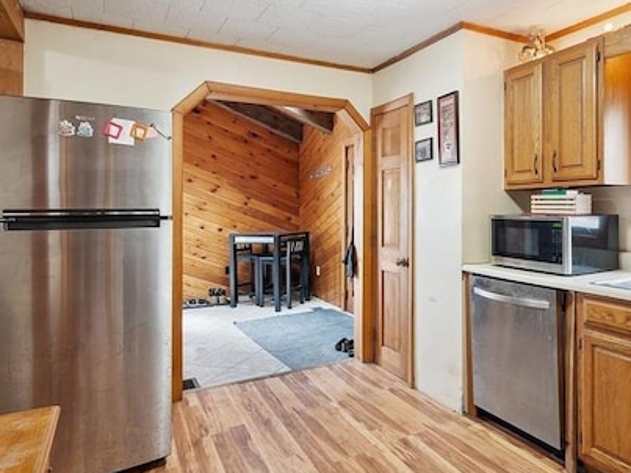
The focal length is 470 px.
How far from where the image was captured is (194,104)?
3335 millimetres

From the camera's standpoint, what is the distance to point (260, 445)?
2754 millimetres

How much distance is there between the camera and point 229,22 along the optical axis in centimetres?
292

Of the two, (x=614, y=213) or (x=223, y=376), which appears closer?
(x=614, y=213)

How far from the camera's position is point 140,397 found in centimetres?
249

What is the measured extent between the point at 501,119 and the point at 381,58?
3.68ft

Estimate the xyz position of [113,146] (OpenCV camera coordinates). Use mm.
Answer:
(-932, -433, 2355)

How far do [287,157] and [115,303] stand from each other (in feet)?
17.0

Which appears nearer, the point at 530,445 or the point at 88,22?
the point at 530,445

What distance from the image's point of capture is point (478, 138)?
2874 millimetres

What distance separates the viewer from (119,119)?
2.36 metres

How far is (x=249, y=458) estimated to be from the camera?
2637 millimetres

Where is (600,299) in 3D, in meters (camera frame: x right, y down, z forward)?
(1.31, 0.29, 2.04)

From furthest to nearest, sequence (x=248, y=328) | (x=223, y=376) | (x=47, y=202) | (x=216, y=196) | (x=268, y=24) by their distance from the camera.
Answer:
(x=216, y=196)
(x=248, y=328)
(x=223, y=376)
(x=268, y=24)
(x=47, y=202)

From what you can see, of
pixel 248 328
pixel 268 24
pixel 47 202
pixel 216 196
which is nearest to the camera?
pixel 47 202

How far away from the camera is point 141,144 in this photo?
241 cm

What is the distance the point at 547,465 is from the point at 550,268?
3.21 feet

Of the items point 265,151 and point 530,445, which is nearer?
point 530,445

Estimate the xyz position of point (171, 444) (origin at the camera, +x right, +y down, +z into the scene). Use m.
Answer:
(-0.74, 1.09, 2.74)

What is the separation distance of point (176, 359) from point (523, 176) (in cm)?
256

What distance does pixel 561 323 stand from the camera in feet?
7.30

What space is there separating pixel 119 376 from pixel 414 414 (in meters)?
1.70

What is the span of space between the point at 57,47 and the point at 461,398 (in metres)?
3.24
